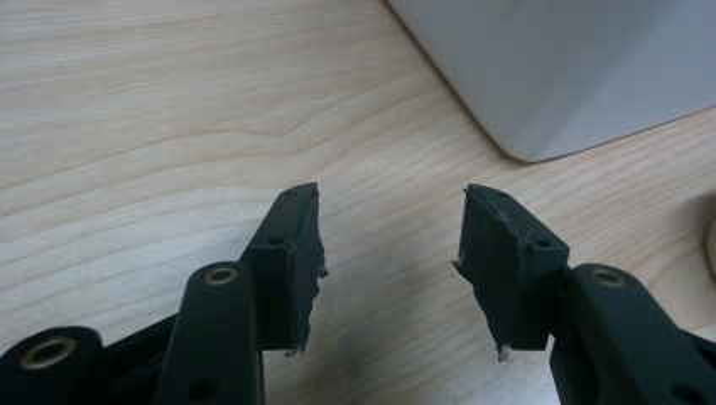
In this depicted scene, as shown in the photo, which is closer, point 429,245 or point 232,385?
point 232,385

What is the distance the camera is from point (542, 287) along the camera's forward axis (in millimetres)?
72

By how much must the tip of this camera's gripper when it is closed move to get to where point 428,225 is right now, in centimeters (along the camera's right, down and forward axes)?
(1.6, 0.1, 2.0)

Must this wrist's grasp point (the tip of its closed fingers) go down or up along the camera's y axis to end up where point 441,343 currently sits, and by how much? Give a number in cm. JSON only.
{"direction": "down", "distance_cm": 3.6}

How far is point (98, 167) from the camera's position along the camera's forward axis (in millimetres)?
134

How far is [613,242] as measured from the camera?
136 millimetres

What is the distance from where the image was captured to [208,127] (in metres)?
0.148

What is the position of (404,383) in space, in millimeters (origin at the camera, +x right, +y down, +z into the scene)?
(14, 53, 107)

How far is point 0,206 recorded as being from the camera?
0.124m

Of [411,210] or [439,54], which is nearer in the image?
[411,210]

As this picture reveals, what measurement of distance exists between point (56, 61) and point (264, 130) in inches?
3.91

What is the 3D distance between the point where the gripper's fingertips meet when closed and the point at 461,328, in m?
0.040

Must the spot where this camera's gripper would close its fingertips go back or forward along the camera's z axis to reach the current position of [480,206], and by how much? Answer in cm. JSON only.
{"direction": "back", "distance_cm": 2.4}

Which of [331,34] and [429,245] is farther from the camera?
[331,34]

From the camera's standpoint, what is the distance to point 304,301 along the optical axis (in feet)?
0.268

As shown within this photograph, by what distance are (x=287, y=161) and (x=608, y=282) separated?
11.0 cm

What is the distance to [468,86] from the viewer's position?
6.14 inches

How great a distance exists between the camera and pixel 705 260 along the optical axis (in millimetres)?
135

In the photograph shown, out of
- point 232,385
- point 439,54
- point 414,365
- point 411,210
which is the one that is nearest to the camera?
point 232,385

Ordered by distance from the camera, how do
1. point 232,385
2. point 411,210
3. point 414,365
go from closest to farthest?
point 232,385
point 414,365
point 411,210

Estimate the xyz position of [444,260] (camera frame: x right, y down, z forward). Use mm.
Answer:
(30, 20, 127)

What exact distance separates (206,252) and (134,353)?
6.1cm

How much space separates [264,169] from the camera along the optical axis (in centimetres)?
14.0

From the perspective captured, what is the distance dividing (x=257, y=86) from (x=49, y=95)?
0.083 metres

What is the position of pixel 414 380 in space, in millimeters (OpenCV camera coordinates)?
(17, 52, 107)

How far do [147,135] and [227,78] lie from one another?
0.139ft
